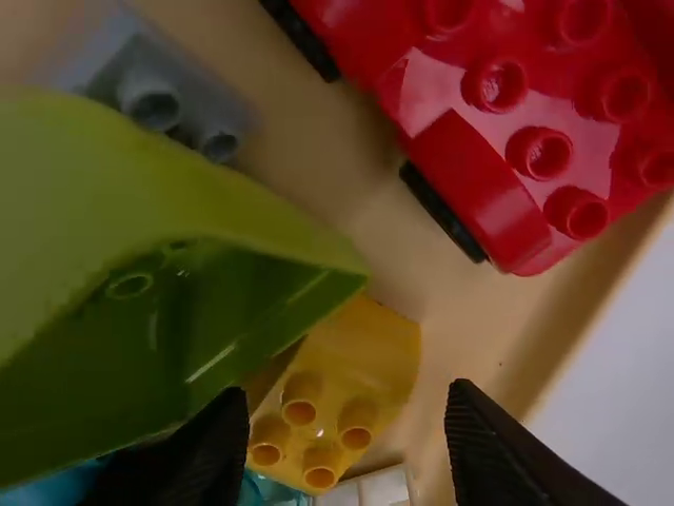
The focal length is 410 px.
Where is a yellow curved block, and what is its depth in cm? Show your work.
Position in the image: (369, 348)
Endpoints: (276, 481), (397, 314)
Size in pixels = √((397 - 276)² + (481 - 314)²) = 206 px
Physical size ≈ 5.5 cm
Depth = focal length × physical size / size in pixels = 410 × 5.5 / 206 = 10.9 cm
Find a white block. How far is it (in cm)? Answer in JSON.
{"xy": [373, 489], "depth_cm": 14.1}
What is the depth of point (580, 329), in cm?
11.7
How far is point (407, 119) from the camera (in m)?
0.07
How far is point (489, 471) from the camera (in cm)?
7.1
